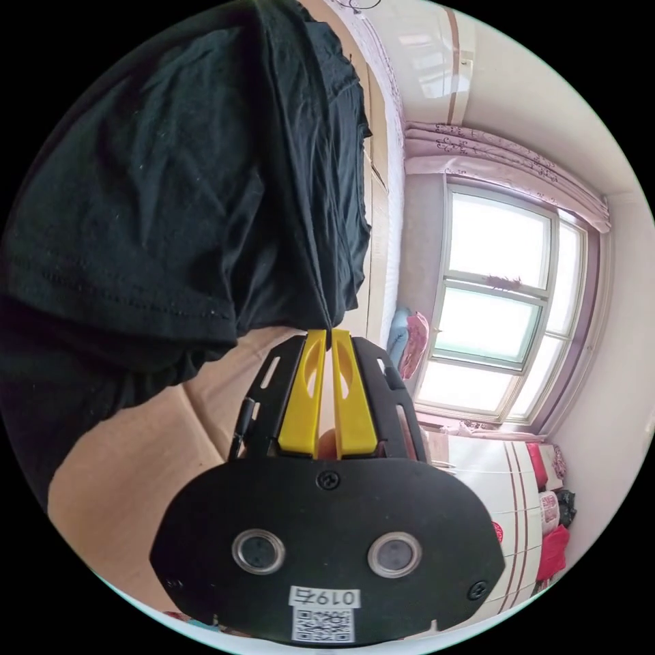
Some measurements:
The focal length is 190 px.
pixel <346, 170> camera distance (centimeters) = 32
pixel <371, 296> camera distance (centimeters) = 76
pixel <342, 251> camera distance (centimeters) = 35
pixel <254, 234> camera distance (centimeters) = 15
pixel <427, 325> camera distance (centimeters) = 214
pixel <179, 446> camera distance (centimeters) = 12
